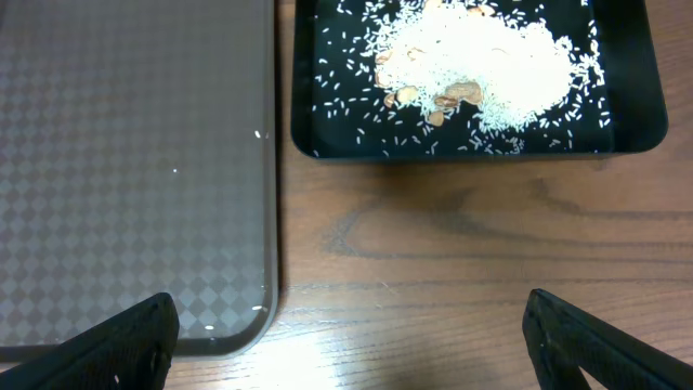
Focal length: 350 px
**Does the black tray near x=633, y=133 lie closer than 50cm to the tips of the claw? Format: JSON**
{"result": true}

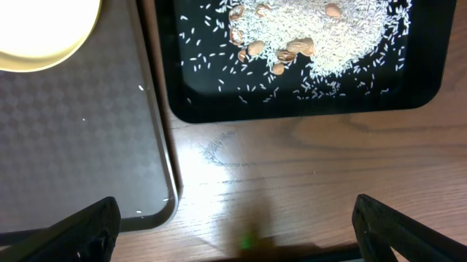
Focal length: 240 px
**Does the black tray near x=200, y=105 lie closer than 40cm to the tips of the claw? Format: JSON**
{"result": true}

